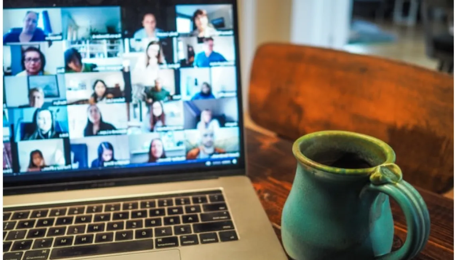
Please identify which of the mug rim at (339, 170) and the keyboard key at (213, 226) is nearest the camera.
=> The mug rim is closer.
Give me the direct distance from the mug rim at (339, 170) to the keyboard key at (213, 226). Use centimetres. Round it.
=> Close to 16 cm.
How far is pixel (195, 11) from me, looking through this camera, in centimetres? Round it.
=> 75 cm from the camera.
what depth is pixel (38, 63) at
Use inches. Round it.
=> I'd say 29 in.
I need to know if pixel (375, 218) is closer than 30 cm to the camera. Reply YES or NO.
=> NO.
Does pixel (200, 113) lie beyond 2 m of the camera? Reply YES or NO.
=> NO.
